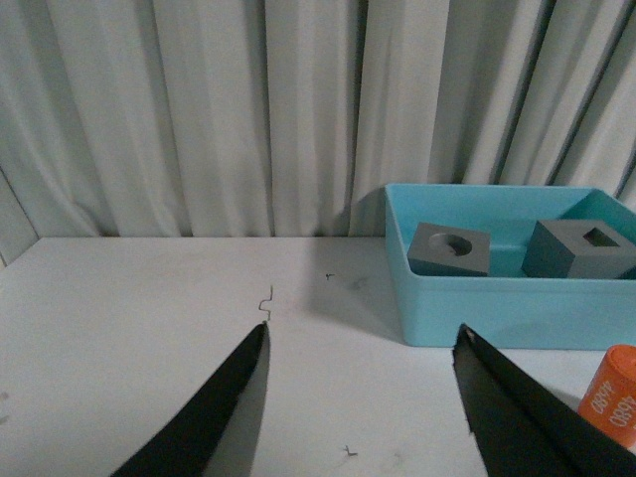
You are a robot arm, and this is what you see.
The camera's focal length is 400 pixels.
find the forward offset of the cylinder at (613, 395) from the fingertips along the approach axis -> 13.9 centimeters
In this picture, the cylinder at (613, 395) is left of the gripper or right? -> right
